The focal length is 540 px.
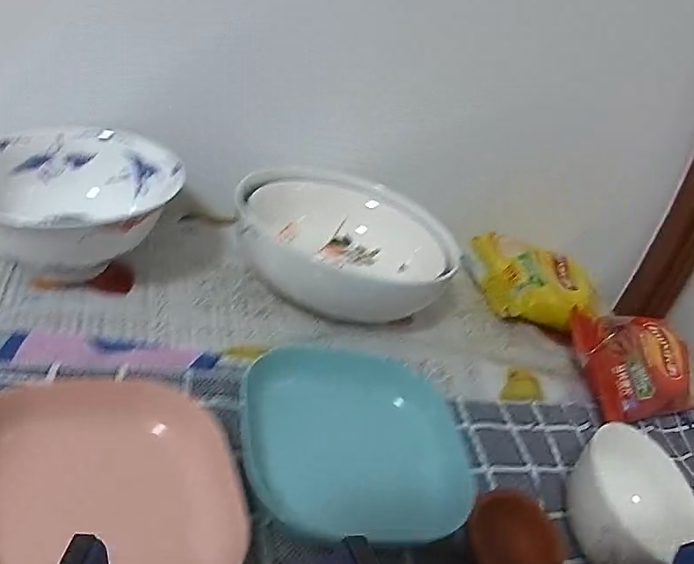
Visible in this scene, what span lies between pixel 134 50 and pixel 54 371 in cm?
30.0

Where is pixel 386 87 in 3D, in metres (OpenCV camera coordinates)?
(0.046, -0.196, 0.520)

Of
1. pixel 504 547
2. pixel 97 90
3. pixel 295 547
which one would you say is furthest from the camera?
pixel 97 90

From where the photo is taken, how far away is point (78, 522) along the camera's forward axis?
0.222 metres

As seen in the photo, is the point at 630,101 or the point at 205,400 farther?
the point at 630,101

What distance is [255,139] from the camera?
51.0 centimetres

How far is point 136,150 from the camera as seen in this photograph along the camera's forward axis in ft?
1.451

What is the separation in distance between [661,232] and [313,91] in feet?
1.828

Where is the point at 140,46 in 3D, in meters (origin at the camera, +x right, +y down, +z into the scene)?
(-0.166, -0.220, 0.428)

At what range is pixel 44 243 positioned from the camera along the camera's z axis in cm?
31.6

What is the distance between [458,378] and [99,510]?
29.2 cm

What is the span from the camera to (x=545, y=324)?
1.849 feet

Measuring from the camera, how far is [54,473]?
9.35 inches

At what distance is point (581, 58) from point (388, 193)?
29.7cm

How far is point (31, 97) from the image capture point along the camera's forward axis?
41.4 centimetres

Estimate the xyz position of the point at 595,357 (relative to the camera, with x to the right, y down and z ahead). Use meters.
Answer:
(0.243, 0.058, 0.484)

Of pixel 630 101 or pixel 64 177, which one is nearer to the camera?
pixel 64 177

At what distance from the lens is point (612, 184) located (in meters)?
0.663

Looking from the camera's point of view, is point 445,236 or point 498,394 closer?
point 498,394

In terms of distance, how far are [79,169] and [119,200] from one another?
51 millimetres

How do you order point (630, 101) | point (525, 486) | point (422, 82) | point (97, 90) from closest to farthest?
point (525, 486) → point (97, 90) → point (422, 82) → point (630, 101)

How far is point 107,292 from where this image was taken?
0.386 metres

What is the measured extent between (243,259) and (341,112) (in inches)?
7.03
